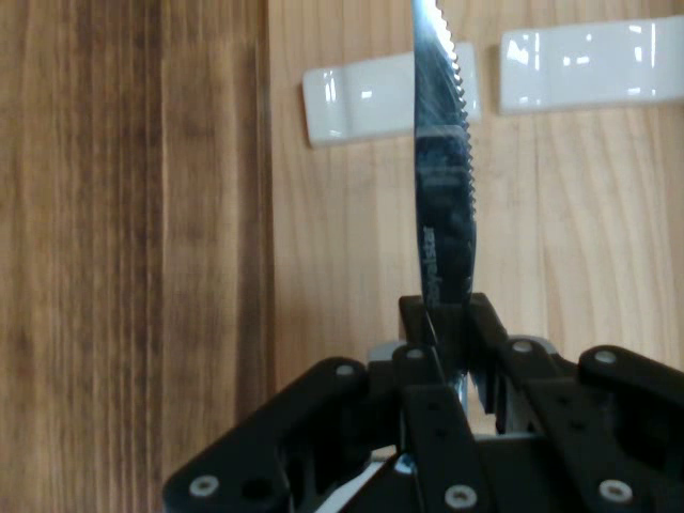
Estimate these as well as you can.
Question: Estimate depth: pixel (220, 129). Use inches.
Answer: 11.8 in

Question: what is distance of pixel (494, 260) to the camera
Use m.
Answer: 0.374 m

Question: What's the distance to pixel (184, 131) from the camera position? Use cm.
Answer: 30.4 cm

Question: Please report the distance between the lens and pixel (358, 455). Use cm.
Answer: 14.3 cm

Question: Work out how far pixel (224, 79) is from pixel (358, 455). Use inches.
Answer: 8.3 in

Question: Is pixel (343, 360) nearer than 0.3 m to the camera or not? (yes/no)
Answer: Yes

